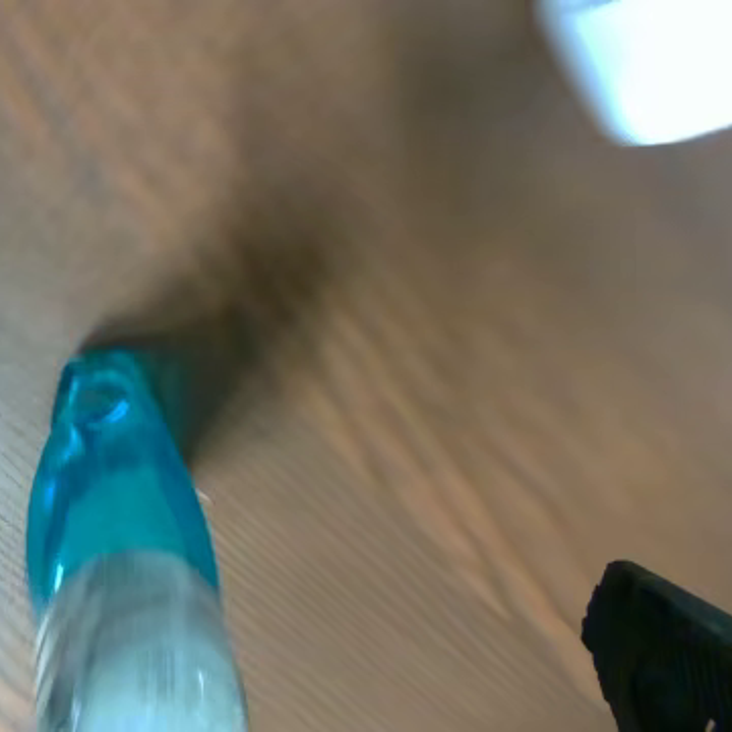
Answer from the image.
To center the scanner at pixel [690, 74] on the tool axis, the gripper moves 6.4 in to the right and 2.5 in up.
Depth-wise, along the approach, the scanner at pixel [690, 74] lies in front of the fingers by 8.1 in.
